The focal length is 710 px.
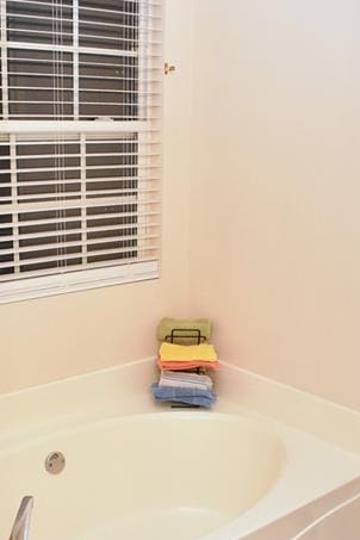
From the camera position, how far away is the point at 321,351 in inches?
106

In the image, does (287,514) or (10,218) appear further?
(10,218)

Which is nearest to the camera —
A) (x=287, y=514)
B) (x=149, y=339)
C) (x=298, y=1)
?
(x=287, y=514)

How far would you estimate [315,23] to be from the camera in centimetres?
255

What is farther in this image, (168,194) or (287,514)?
(168,194)

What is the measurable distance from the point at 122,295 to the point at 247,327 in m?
0.54

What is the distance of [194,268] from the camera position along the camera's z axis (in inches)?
124

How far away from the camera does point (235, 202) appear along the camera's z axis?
2917 millimetres

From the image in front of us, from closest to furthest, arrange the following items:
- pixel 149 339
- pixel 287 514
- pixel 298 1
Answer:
pixel 287 514, pixel 298 1, pixel 149 339

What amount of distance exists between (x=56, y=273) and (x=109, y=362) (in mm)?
467

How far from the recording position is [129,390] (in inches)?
119

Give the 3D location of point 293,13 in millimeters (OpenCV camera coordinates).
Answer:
(411, -923, 2611)

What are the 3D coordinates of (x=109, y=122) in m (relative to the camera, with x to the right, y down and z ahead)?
(-0.28, -0.58, 2.81)

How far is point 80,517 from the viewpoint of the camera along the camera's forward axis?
2.64 meters

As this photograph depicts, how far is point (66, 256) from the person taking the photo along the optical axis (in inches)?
109

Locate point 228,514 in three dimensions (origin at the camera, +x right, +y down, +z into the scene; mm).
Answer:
(191, 966, 2755)

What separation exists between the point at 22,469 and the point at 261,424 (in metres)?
0.94

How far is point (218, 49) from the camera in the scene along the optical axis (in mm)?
2893

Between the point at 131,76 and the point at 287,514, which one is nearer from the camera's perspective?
the point at 287,514

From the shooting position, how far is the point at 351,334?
2.57 meters

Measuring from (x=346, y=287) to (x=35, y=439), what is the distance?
1.26 metres

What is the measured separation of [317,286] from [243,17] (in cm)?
108

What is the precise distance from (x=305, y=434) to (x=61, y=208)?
1283mm
